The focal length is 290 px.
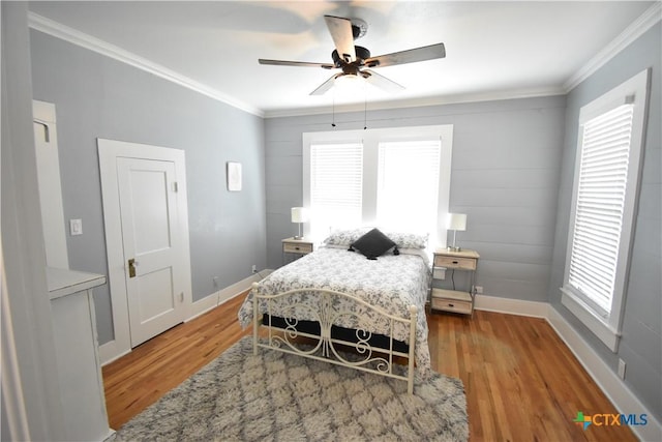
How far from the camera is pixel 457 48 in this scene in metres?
2.40

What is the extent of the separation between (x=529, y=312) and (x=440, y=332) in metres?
1.29

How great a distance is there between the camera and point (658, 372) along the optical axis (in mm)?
1740

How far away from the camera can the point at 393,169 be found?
3924mm

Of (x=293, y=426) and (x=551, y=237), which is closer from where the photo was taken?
(x=293, y=426)

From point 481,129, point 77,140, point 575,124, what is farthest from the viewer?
point 481,129

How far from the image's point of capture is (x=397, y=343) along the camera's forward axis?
90.4 inches

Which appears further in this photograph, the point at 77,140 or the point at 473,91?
the point at 473,91

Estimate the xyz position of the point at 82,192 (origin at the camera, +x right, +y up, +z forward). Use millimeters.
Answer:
(-2017, 235, 2332)

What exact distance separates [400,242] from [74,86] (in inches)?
136

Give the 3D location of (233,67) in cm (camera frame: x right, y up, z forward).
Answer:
(-97, 151, 284)

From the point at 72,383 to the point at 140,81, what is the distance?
254cm

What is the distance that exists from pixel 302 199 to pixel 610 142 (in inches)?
137

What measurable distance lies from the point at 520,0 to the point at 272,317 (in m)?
2.94

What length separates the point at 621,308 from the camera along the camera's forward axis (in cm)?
208

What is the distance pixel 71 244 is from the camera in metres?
2.29

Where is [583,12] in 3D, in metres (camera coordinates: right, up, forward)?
(1.68, 1.38, 1.91)

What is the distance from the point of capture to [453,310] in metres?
3.46

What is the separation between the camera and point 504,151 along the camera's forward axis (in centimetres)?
348

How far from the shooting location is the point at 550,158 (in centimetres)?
332

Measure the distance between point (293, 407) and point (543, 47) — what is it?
11.2 feet

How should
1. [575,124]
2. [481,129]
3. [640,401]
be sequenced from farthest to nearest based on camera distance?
[481,129]
[575,124]
[640,401]

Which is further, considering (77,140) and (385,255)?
(385,255)
